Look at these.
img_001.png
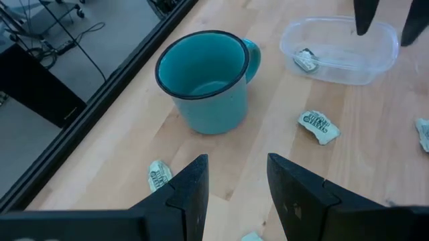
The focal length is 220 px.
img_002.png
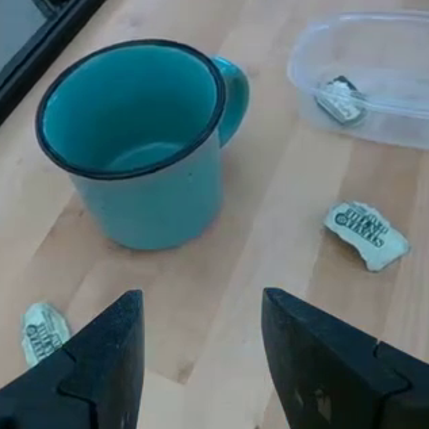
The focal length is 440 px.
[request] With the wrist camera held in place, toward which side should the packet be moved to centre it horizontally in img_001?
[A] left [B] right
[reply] A
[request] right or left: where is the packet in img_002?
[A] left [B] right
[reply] B
